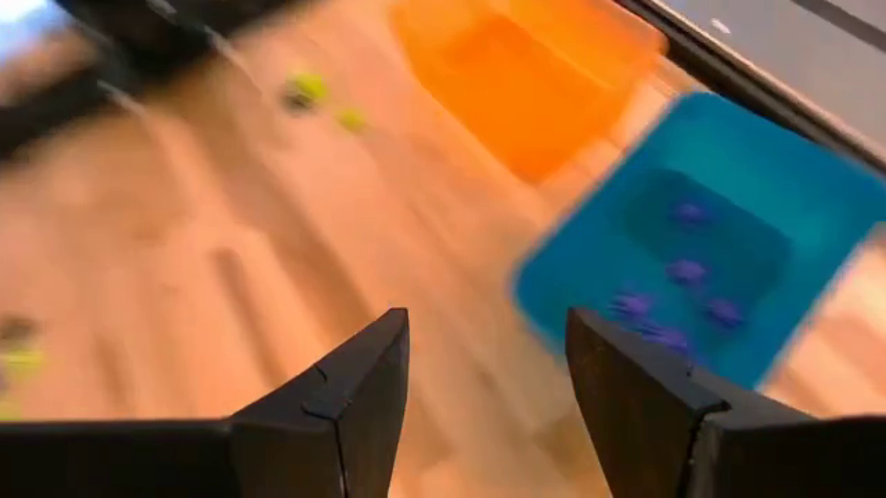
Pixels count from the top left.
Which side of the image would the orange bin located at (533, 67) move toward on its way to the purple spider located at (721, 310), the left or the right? Right
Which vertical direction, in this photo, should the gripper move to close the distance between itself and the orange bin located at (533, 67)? Up
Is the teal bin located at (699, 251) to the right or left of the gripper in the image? Right
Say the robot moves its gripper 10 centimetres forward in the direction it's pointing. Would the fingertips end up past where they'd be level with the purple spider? No
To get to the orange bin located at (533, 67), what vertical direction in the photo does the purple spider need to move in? Up
